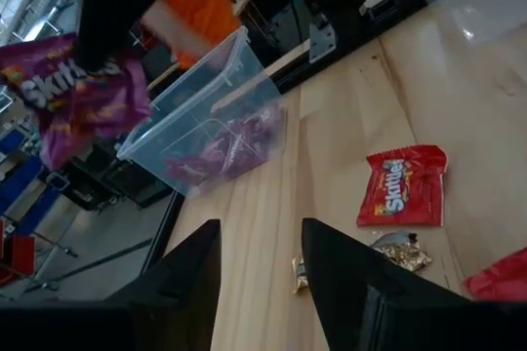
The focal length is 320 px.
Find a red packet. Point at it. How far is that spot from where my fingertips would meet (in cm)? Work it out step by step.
Where the fingertips would meet: at (257, 233), depth ~ 11.0 cm
Red packet: at (403, 201), depth ~ 26.6 cm
Ahead = object depth - fingertip depth = 26.6 - 11.0 = 15.6 cm
Right of the fingertips ~ 13.8 cm
Down from the fingertips ~ 0.1 cm
Distance = sqrt(ahead**2 + right**2 + down**2) = sqrt(15.6**2 + 13.8**2 + 0.1**2) = 20.8 cm
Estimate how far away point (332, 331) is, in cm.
8.1
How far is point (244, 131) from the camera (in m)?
0.452
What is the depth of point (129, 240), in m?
3.019
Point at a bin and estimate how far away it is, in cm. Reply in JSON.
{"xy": [212, 135], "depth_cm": 46.2}
